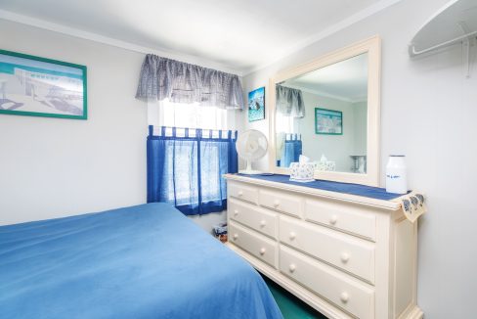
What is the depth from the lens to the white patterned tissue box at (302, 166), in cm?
192.0
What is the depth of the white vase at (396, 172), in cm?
138.0
